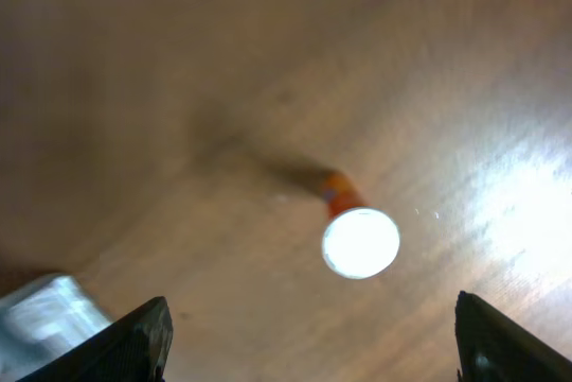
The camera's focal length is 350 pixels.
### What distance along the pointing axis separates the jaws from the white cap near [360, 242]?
6.5 cm

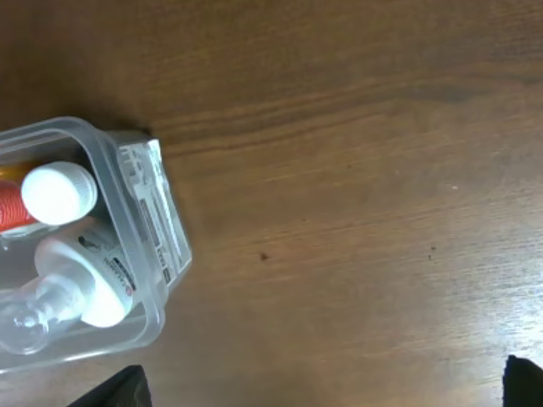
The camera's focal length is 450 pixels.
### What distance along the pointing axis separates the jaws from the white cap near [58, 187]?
13.4 cm

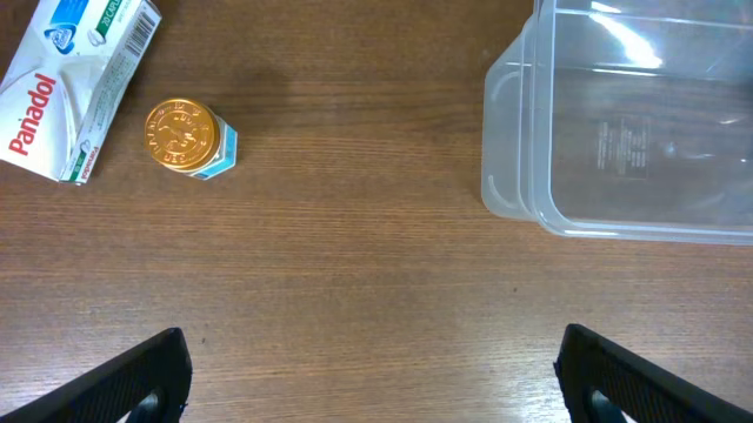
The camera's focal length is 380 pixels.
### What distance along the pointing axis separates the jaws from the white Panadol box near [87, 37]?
17.4 cm

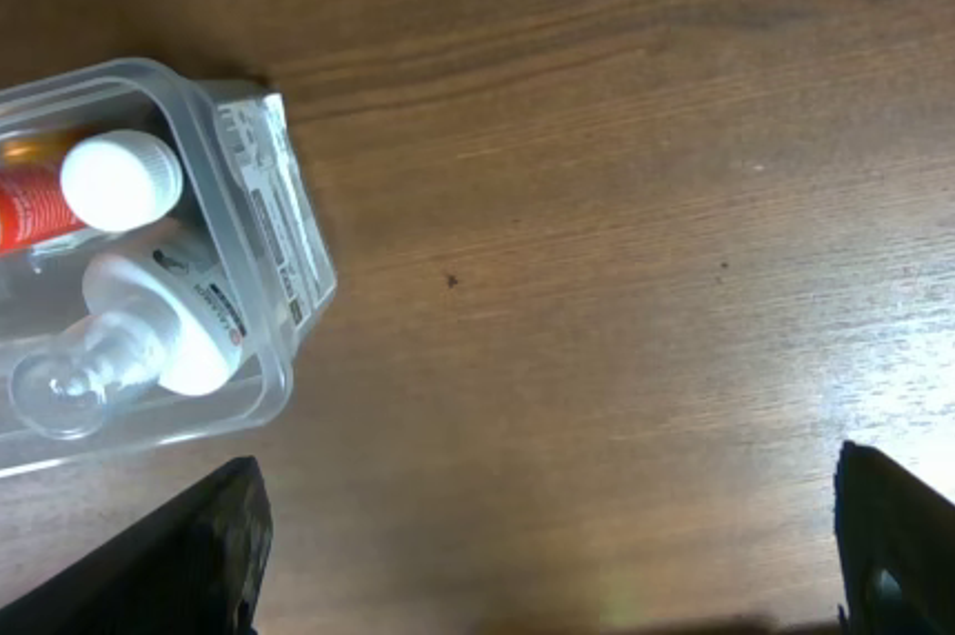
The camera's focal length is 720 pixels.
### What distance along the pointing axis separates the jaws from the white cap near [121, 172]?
13.4 cm

